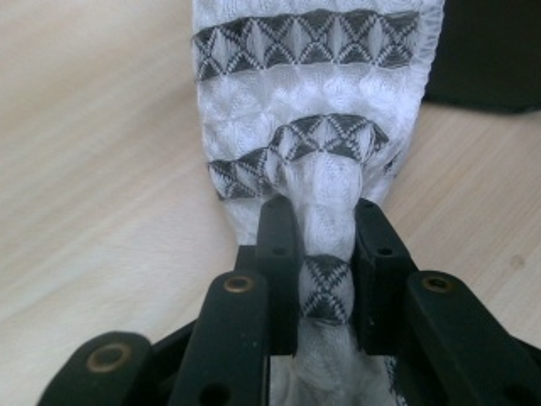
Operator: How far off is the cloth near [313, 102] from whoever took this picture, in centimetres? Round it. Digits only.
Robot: 9
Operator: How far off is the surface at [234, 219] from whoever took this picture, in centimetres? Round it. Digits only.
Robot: 11
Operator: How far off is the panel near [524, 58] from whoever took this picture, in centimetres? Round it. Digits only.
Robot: 18
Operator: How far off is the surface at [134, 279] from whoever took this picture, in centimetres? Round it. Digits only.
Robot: 13
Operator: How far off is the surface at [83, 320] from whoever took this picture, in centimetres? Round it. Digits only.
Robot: 13
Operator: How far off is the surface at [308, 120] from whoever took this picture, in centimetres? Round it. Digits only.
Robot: 9
